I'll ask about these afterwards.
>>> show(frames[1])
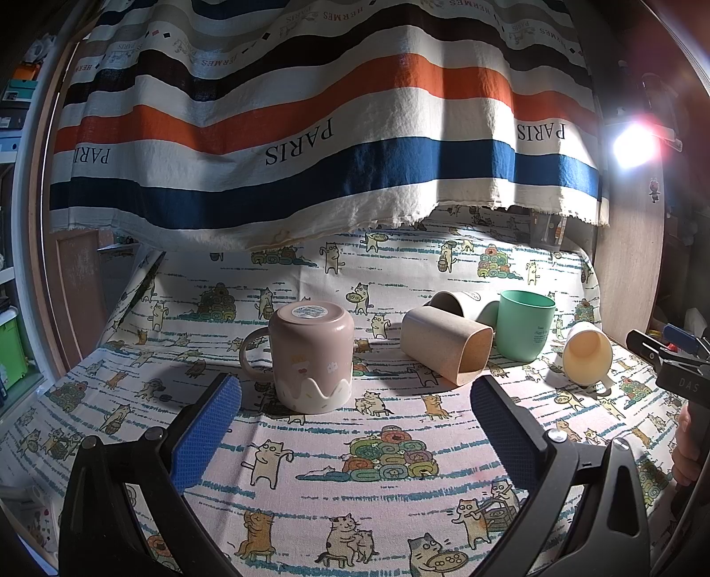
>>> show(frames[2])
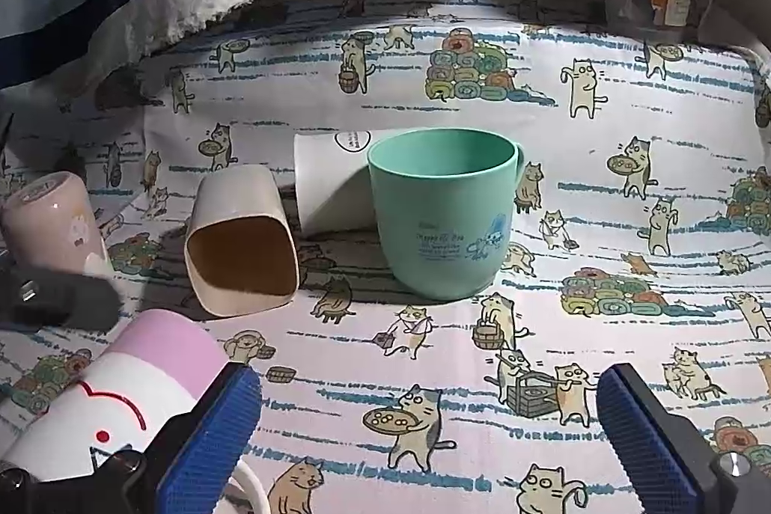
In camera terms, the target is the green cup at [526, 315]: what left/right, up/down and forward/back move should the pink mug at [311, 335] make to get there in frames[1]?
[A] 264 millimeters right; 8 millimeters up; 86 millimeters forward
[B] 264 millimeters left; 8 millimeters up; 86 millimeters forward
A

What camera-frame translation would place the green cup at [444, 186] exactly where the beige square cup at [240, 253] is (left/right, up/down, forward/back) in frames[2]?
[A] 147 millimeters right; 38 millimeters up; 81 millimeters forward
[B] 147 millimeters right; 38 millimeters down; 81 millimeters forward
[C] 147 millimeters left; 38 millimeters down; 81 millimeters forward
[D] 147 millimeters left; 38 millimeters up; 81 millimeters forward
C

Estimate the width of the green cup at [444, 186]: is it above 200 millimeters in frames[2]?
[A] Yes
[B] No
B

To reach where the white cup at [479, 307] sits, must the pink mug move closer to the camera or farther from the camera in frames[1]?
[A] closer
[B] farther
B

